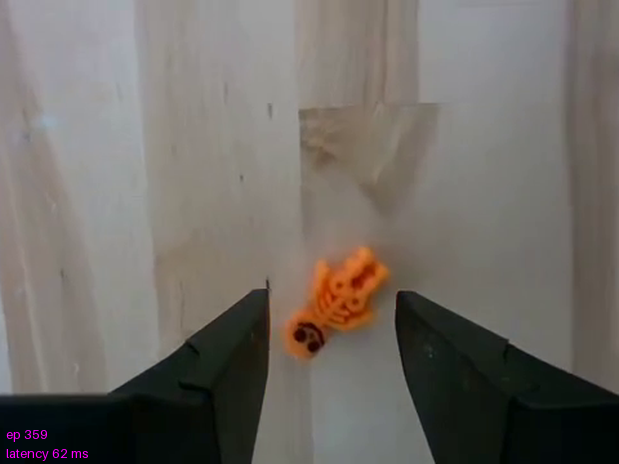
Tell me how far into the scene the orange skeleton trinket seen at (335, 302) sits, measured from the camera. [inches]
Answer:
4.4 inches.
